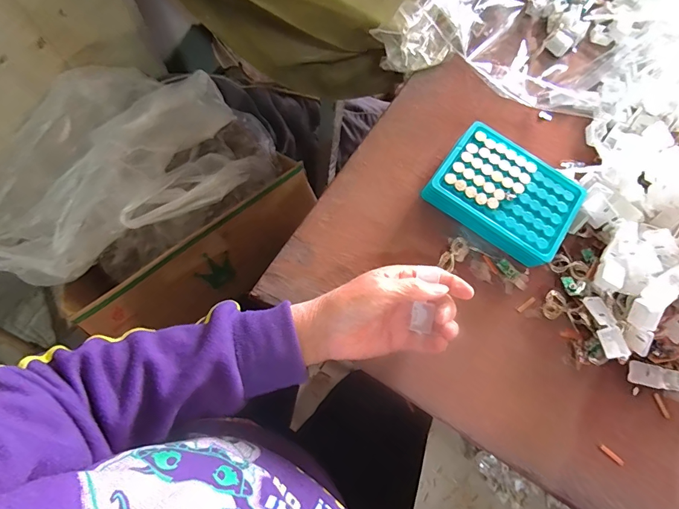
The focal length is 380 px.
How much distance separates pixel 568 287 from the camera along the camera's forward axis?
1.221ft

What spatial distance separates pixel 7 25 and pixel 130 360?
0.523m

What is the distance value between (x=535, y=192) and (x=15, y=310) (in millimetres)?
1282

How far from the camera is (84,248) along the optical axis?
0.598m

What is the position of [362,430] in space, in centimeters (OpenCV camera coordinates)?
(3.3, 25.2, 54.7)

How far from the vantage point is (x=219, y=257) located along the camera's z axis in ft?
2.097

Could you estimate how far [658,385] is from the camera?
0.353m

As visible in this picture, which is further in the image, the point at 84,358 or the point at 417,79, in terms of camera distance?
the point at 417,79

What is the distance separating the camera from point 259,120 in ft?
2.563

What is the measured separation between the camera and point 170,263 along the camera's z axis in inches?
23.69

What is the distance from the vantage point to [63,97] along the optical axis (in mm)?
580

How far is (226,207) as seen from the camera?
0.657 metres

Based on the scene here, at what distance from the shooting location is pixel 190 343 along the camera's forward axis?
0.299 m

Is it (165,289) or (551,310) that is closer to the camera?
(551,310)

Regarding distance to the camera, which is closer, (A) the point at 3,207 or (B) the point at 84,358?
(B) the point at 84,358

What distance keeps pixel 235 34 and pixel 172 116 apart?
0.520ft

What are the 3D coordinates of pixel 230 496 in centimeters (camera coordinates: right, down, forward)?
(-6.5, 14.5, 23.0)

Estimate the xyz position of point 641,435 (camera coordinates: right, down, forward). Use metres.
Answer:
(0.275, 0.164, 0.349)

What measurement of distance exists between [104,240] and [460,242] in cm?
53.7

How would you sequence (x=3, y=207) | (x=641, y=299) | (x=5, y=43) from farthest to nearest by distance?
1. (x=3, y=207)
2. (x=5, y=43)
3. (x=641, y=299)

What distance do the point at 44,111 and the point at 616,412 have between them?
81.2 cm

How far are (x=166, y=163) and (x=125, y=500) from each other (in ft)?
1.730

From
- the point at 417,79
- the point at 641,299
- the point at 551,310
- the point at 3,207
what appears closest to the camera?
the point at 641,299
